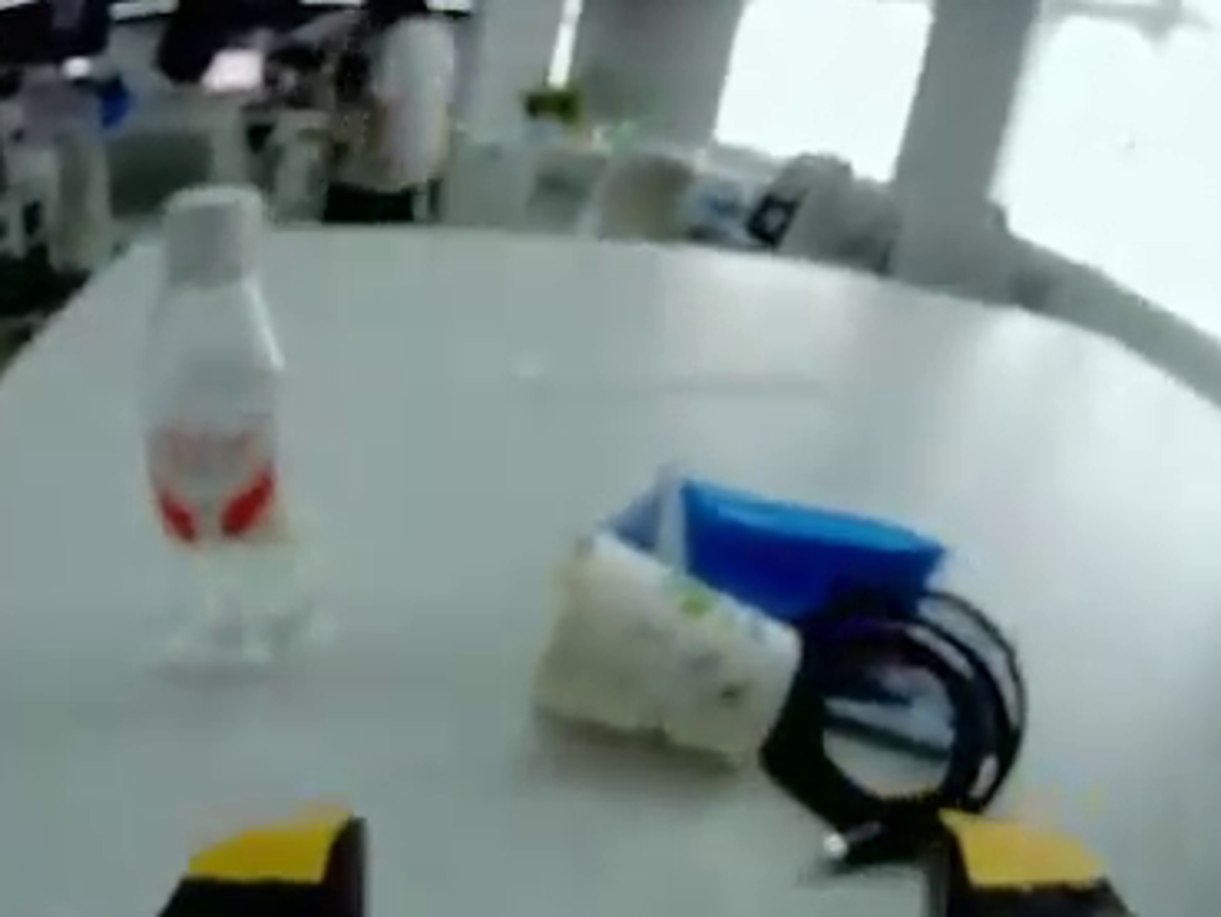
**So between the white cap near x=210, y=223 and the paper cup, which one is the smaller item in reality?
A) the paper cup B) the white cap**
B) the white cap

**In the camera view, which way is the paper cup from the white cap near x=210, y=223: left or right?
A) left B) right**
B) right

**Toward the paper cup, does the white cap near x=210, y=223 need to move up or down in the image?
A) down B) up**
A) down

